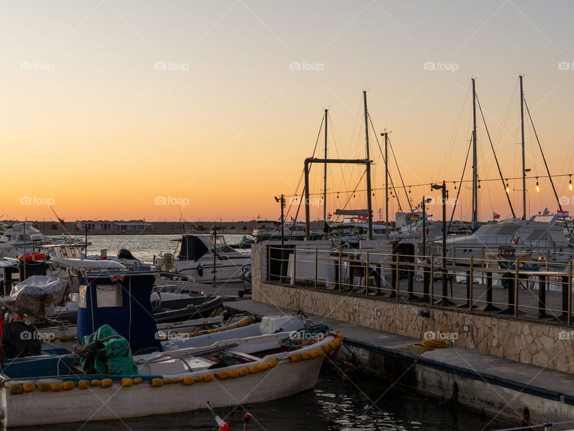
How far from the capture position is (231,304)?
815 inches

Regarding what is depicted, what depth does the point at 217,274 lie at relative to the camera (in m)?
36.0

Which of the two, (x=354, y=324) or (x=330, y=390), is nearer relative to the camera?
(x=330, y=390)

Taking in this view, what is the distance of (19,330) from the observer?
11.5 m

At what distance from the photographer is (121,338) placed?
1109 centimetres

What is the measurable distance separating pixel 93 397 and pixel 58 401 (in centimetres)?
56

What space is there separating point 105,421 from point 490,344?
23.8 feet

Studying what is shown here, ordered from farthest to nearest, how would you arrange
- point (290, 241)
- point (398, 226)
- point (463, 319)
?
point (398, 226)
point (290, 241)
point (463, 319)

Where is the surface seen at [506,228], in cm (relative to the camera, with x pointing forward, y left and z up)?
(3746, -1307, -79)

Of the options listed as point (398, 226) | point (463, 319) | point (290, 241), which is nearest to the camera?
point (463, 319)

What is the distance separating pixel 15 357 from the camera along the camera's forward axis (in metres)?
11.4

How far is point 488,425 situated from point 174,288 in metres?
16.9

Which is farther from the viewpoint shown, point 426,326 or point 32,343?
point 426,326

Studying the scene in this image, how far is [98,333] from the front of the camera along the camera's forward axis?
11089mm

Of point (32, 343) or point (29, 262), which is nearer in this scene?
point (32, 343)

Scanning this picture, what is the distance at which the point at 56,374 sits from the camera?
11198mm

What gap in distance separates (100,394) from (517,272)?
7.68m

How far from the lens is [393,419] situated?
11192 millimetres

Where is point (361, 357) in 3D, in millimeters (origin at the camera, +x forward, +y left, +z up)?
(13828, -1640, -3110)

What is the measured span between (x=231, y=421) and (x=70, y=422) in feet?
8.92

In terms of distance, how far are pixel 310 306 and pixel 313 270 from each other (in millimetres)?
1798

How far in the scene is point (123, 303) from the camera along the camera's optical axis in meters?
13.3

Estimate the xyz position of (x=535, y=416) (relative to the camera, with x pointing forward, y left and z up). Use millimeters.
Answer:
(9587, -3799, -3065)
